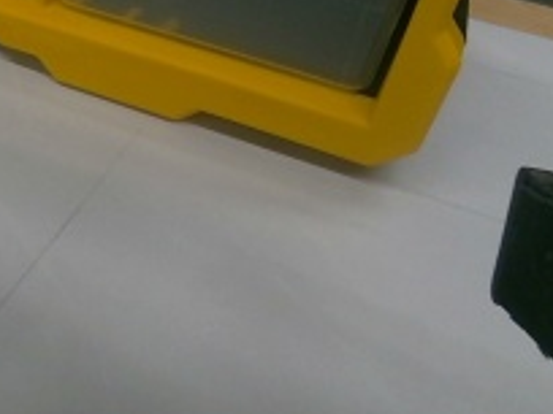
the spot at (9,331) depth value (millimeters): 135
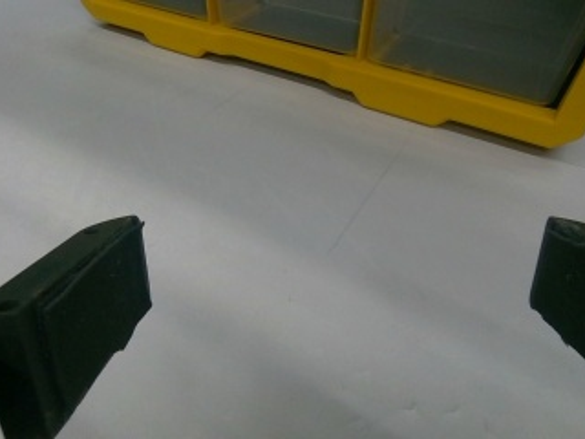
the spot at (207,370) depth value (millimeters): 135
